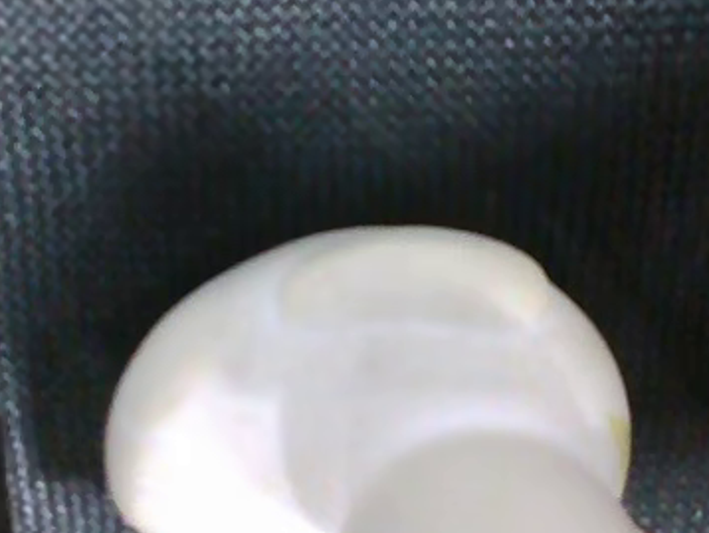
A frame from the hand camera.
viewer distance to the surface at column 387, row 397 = 4 inches
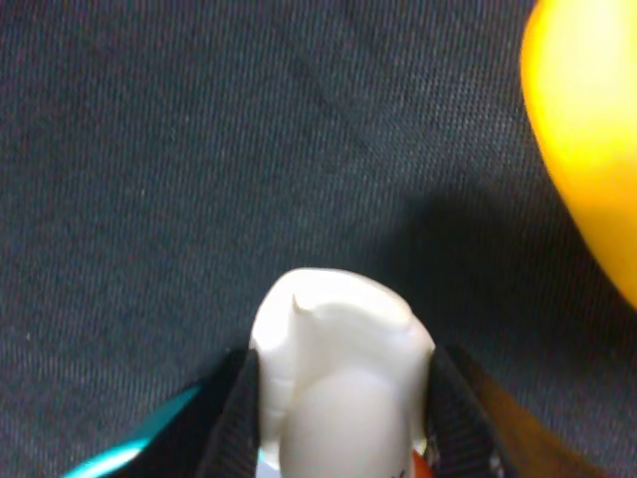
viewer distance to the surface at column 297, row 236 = 8 inches
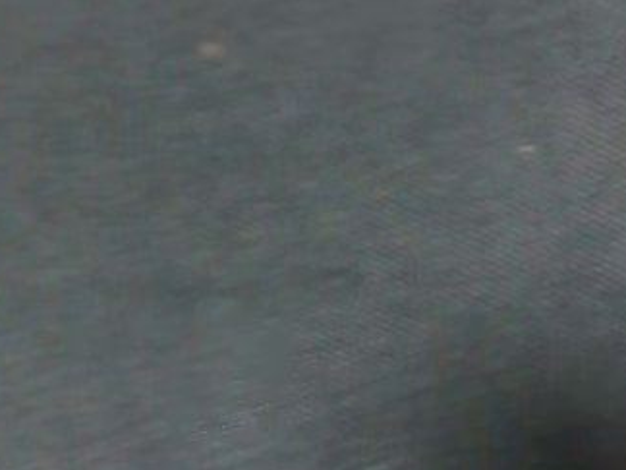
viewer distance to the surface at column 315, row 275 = 12 inches
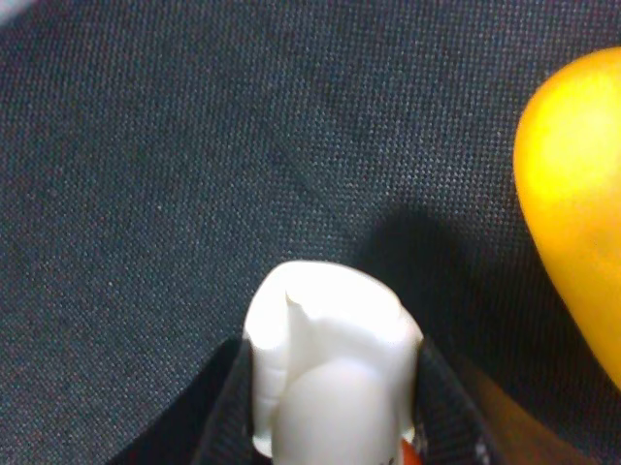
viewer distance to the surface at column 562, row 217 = 5 inches
